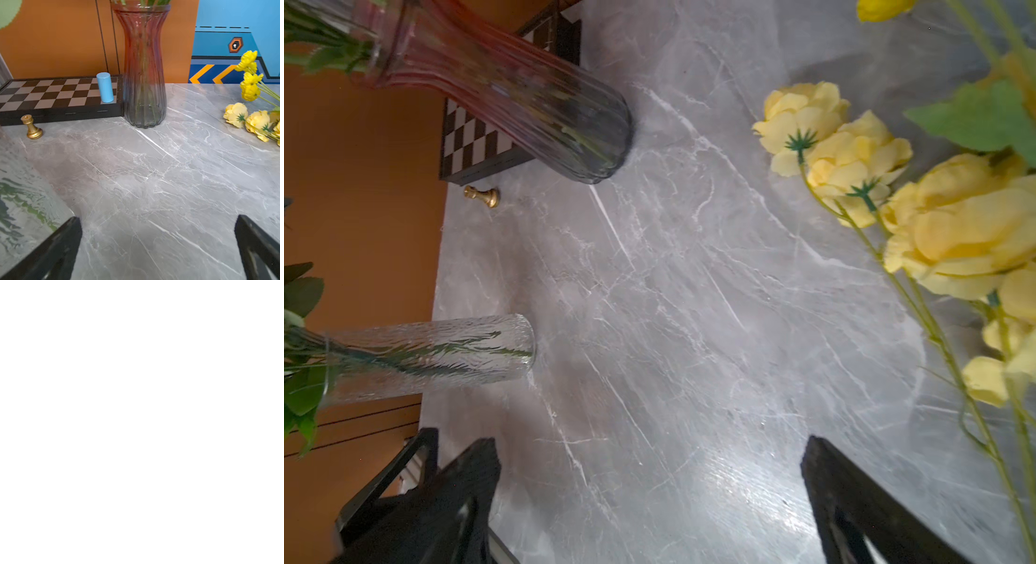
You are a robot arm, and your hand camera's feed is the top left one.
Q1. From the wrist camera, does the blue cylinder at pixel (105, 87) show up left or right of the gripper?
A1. left

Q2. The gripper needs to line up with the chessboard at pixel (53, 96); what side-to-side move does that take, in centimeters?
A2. 26.0 centimeters to the left

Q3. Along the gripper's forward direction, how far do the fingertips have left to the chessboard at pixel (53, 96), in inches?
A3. 13.0 inches

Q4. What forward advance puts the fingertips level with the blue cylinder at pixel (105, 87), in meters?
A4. 0.303 meters

